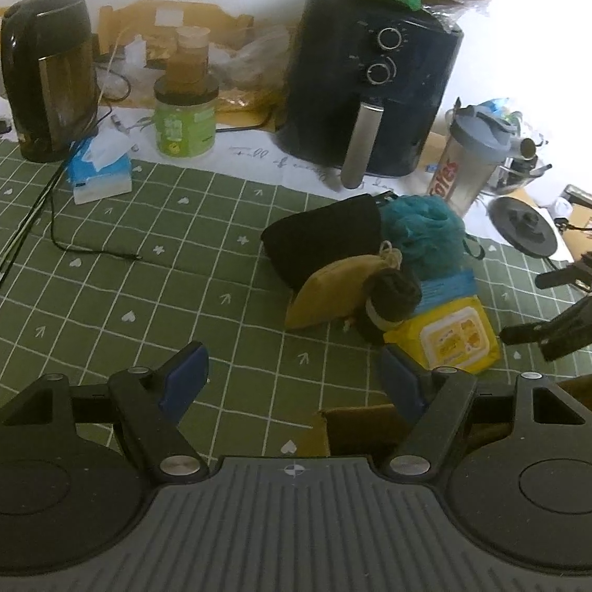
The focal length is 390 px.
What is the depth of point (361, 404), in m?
0.357
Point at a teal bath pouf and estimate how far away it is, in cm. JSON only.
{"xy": [428, 232], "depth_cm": 41.0}
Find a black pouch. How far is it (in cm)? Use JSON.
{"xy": [323, 242], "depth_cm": 37.1}
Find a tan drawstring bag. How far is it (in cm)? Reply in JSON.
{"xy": [328, 291], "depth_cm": 35.1}
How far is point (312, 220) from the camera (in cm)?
36.7
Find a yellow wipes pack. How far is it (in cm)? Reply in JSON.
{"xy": [454, 339], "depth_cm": 37.3}
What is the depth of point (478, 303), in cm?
41.0
